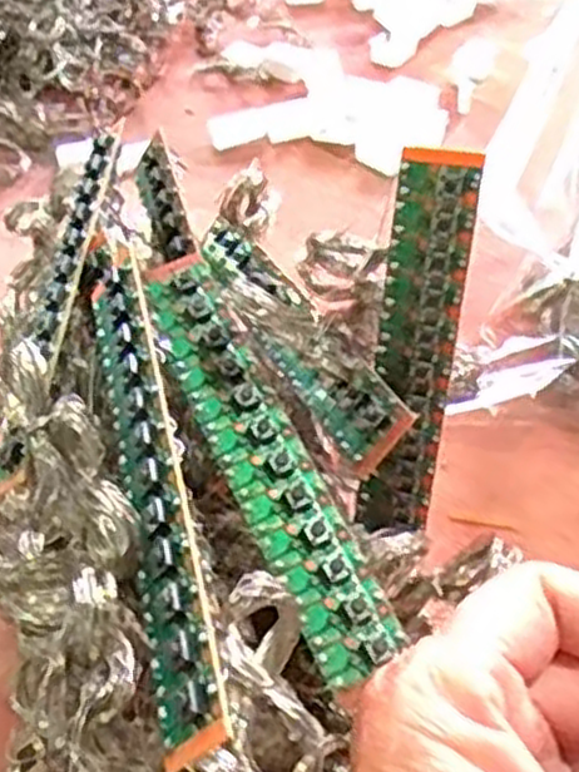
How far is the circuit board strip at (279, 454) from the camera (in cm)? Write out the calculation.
Endpoints: (164, 278), (371, 675)
Real span: about 11.4 cm
Span in pixels = sqrt((371 - 164)^2 + (675 - 278)^2) = 448 px
Focal length: about 920 px
Depth = focal length * real span / span in pixels = 920 * 11.4 / 448 = 23.4 cm
